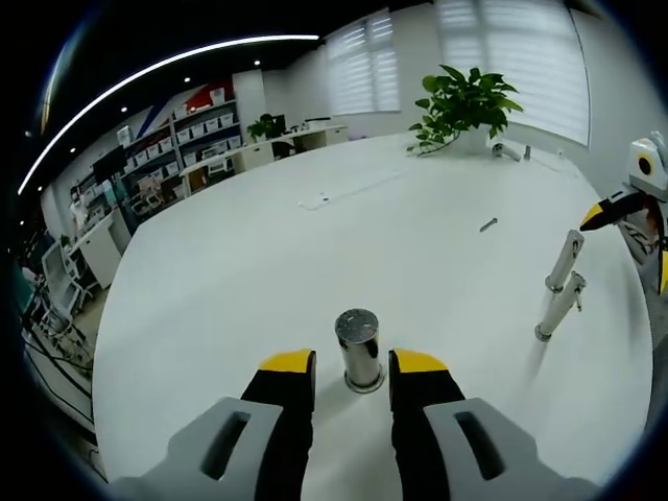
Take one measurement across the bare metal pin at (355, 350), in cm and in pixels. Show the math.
True span: about 1.7 cm
Edges: (341, 352), (378, 349)
Span in the image = sqrt((378 - 341)^2 + (352 - 349)^2) = 37 px
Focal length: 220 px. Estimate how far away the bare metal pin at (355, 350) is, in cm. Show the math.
Distance from the camera = focal length * true span / span in the image = 220 * 1.7 / 37 = 10.1 cm
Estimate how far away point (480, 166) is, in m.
0.533
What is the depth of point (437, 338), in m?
0.149
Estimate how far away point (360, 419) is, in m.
0.108
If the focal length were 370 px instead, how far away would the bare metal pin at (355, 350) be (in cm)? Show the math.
Distance from the camera = focal length * true span / span in the image = 370 * 1.7 / 37 = 17.0 cm
